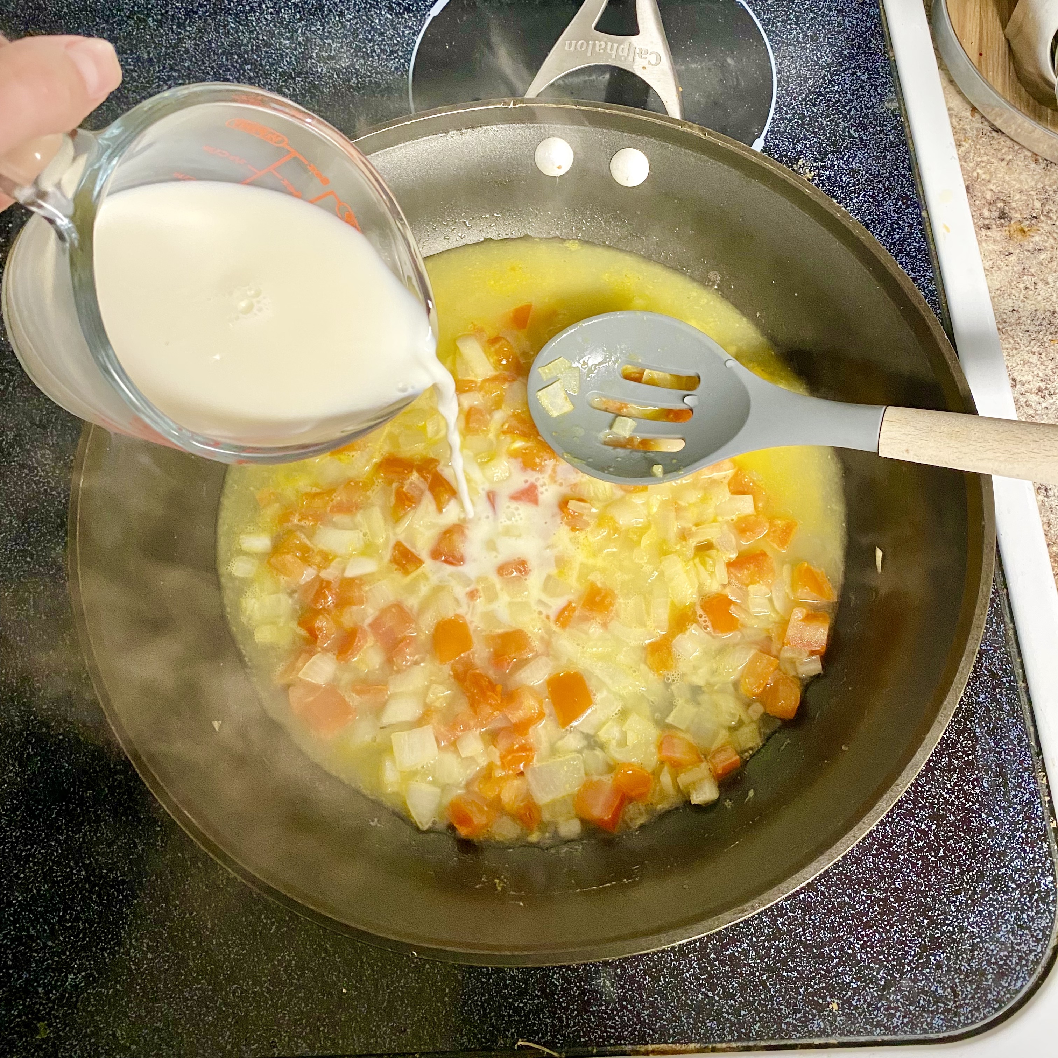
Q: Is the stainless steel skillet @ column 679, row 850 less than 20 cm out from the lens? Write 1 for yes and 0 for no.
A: 0
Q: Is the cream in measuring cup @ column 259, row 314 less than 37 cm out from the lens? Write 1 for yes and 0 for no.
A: 1
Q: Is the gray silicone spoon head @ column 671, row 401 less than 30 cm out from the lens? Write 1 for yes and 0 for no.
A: 0
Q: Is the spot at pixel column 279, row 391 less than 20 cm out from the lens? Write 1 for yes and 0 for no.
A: 0
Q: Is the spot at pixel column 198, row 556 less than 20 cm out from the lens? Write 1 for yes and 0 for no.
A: 0
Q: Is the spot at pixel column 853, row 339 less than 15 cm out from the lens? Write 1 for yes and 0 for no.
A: 0
